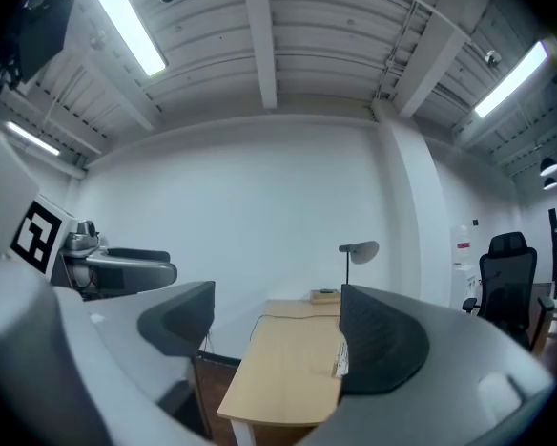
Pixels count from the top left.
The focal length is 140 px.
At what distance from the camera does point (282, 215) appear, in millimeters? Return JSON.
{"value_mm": 1264}
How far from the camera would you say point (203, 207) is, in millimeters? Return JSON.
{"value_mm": 1313}
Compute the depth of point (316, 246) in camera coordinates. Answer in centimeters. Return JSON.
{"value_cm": 121}
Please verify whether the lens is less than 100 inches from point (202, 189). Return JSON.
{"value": true}
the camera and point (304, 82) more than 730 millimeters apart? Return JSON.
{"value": true}
